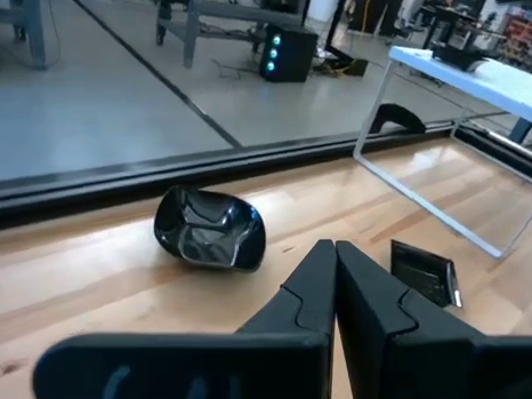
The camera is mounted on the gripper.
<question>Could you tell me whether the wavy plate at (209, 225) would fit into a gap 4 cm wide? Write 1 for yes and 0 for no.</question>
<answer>0</answer>
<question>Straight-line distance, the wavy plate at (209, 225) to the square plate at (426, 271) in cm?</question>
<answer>Roughly 19.8 cm</answer>
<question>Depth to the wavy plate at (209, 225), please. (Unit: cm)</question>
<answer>Roughly 29.8 cm</answer>
